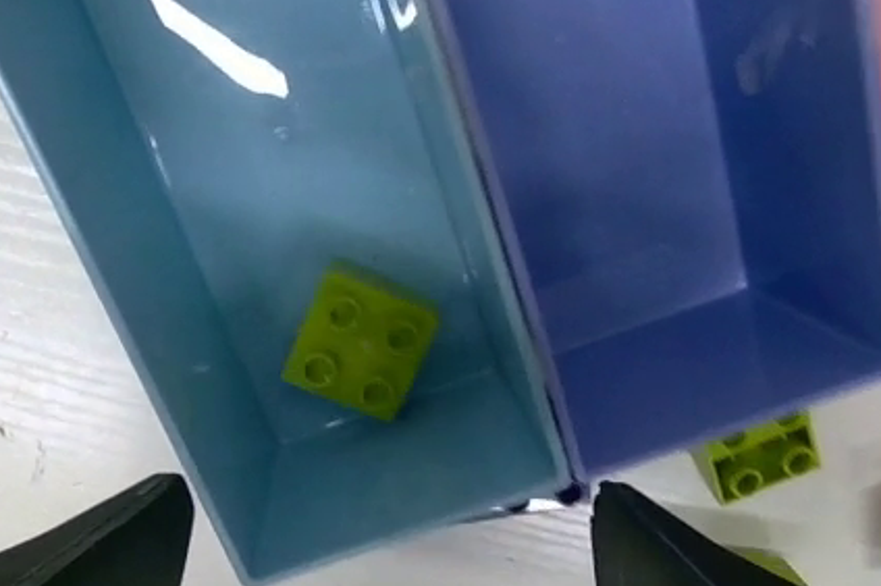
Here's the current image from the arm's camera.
<question>To move the medium blue tray seen at (217, 67) off the picture by the shortest route, should it be slid left or right?</question>
<answer>Left</answer>
<question>If the robot kept only the left half of the image, would the part of the medium blue tray seen at (217, 67) still be visible?</question>
<answer>Yes</answer>
